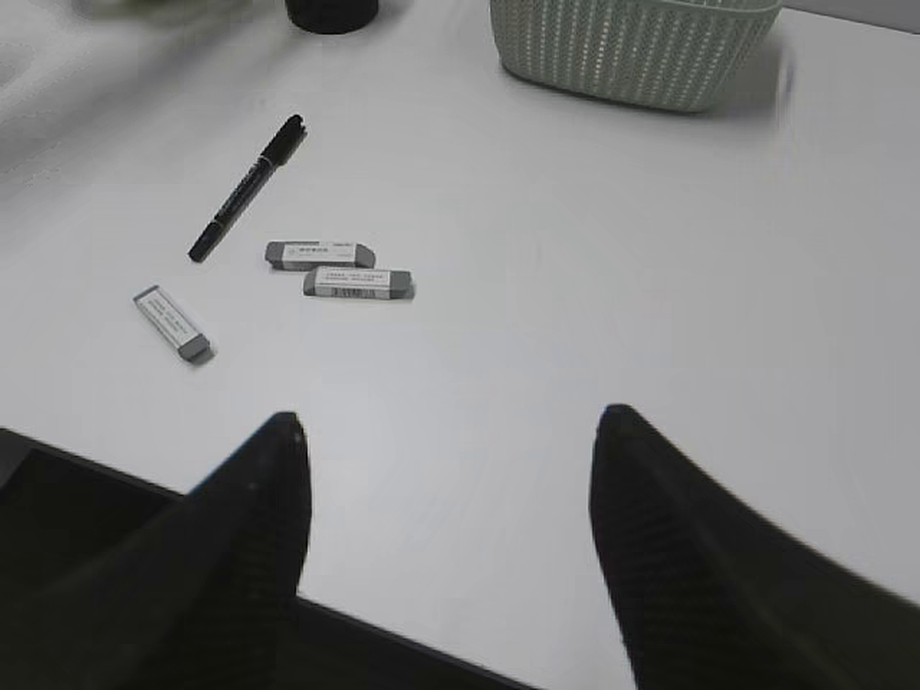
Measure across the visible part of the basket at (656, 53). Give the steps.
Actual size ~ 16.9 cm
Opposite edges: (500, 56), (748, 56)
Apparent size = 748 - 500 = 248 px
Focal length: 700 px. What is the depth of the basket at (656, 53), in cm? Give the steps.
Distance = focal length * actual size / apparent size = 700 * 16.9 / 248 = 47.7 cm
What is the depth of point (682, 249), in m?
0.441
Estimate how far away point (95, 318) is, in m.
0.404
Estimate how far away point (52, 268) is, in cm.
42.5
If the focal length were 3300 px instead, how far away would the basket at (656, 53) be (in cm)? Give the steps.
Distance = focal length * actual size / apparent size = 3300 * 16.9 / 248 = 224.9 cm
